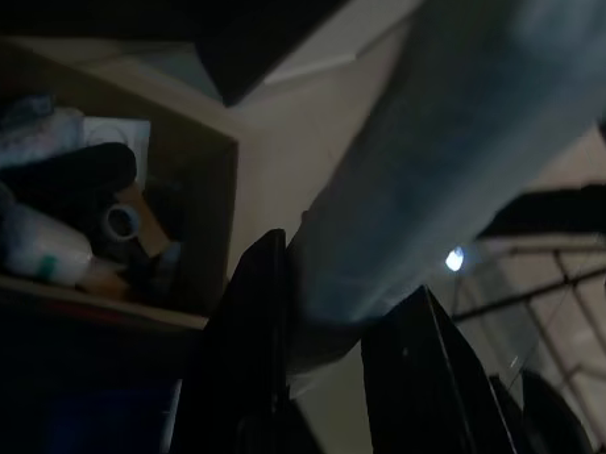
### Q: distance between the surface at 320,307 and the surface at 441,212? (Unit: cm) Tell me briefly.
~2.3 cm

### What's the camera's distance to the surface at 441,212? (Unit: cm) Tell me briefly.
Depth: 6.3 cm.

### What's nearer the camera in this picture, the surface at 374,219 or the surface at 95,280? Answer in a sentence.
The surface at 374,219 is closest.

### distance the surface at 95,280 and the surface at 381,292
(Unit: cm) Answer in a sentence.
They're about 66.1 cm apart.

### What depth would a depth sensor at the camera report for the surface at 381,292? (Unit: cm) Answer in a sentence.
Its depth is about 7.0 cm.

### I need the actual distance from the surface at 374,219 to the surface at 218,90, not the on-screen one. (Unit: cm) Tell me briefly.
Around 86.9 cm, point to point.

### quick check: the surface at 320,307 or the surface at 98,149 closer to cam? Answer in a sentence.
That's the surface at 320,307.

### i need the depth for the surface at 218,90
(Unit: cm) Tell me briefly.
About 88.6 cm from the camera.

